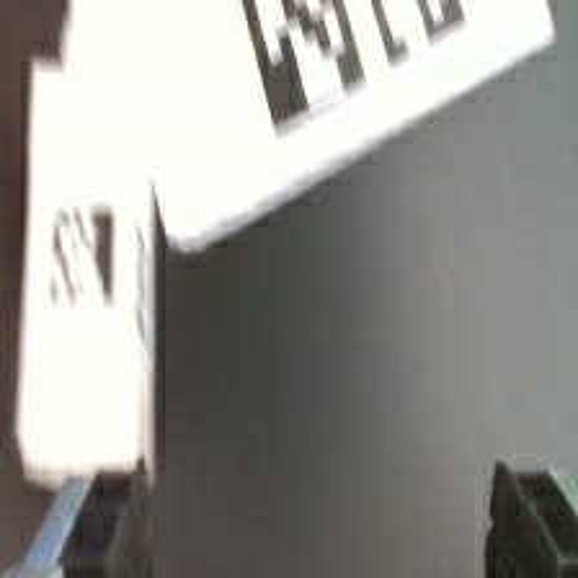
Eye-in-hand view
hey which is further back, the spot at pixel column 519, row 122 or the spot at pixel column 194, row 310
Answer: spot at pixel column 519, row 122
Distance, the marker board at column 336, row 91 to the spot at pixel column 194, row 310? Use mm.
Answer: 84
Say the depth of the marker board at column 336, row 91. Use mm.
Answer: 183
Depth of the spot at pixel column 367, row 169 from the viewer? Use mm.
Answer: 180
